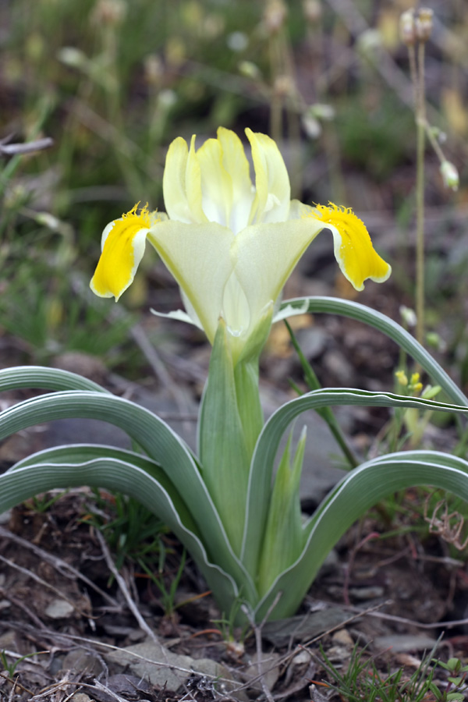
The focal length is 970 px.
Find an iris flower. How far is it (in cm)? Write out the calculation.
Location: (231, 235)
Endpoints: (102, 237), (366, 232)
Span in pixels = sqrt((366 - 102)^2 + (237 - 232)^2) = 264 px
Physical span ≈ 5.4 cm
Depth = focal length * physical span / span in pixels = 970 * 5.4 / 264 = 19.8 cm
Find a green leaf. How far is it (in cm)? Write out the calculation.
Location: (282, 519)
Endpoints: (262, 593), (304, 427)
Span in pixels = sqrt((304 - 262)^2 + (593 - 427)^2) = 171 px
Physical span ≈ 3.8 cm
Depth = focal length * physical span / span in pixels = 970 * 3.8 / 171 = 21.6 cm
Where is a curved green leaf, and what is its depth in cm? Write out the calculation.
Location: (116, 455)
Endpoints: (27, 456), (186, 506)
Span in pixels = sqrt((186 - 27)^2 + (506 - 456)^2) = 167 px
Physical span ≈ 3.6 cm
Depth = focal length * physical span / span in pixels = 970 * 3.6 / 167 = 20.9 cm
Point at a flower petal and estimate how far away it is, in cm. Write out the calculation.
Location: (196, 265)
Endpoints: (178, 221), (214, 338)
Span in pixels = sqrt((214 - 178)^2 + (338 - 221)^2) = 122 px
Physical span ≈ 2.5 cm
Depth = focal length * physical span / span in pixels = 970 * 2.5 / 122 = 19.9 cm
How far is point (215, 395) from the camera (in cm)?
20.6
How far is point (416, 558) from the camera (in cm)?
24.6
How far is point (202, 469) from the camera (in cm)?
21.3
